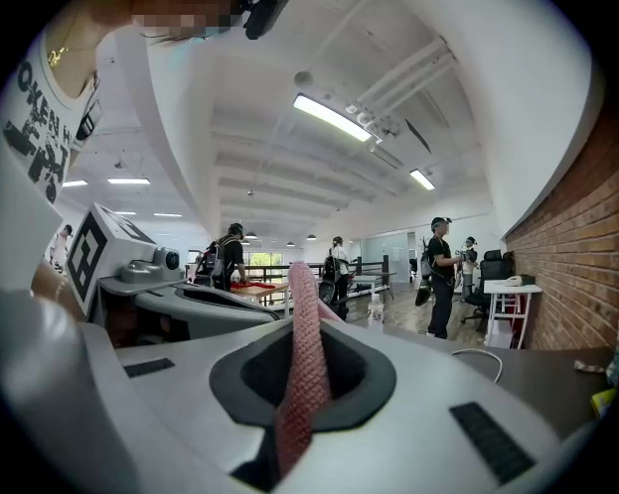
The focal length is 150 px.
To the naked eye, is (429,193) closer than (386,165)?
No

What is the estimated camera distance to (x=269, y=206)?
5223 millimetres

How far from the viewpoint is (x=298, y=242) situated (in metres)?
5.538

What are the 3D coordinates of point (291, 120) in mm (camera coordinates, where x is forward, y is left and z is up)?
(2071, 299, 2149)

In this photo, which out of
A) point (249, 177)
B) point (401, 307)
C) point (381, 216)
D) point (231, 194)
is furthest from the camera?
point (381, 216)

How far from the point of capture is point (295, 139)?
2522 millimetres

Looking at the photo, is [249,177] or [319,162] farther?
[249,177]

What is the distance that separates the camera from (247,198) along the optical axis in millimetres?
4763

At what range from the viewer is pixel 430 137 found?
1.925 metres

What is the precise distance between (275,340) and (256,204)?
5.594 m

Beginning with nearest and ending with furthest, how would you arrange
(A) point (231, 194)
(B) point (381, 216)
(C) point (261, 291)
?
1. (C) point (261, 291)
2. (A) point (231, 194)
3. (B) point (381, 216)

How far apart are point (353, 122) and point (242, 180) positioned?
3460 mm

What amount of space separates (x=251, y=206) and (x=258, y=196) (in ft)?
1.717

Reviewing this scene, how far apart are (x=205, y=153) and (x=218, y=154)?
0.805 m

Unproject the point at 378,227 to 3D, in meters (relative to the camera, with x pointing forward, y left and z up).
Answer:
(5.207, -2.522, 0.708)

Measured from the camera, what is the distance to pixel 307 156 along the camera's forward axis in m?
2.994

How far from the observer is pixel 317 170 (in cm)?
391.3

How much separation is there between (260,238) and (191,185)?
3595 millimetres

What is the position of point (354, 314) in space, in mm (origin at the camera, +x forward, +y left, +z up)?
(3004, -962, -1467)

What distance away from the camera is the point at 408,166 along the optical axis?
8.507 feet

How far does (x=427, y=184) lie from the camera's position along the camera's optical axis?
3.094 m

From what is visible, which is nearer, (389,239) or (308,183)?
(308,183)

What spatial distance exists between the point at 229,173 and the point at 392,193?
5.329m
